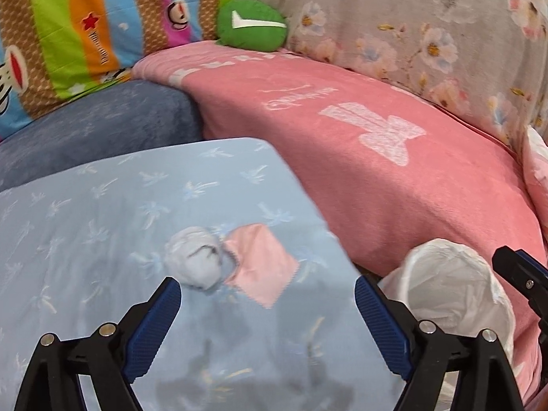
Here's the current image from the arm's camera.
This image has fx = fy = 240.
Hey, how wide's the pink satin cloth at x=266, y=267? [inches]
3.4 inches
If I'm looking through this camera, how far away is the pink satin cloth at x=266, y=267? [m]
0.263 meters
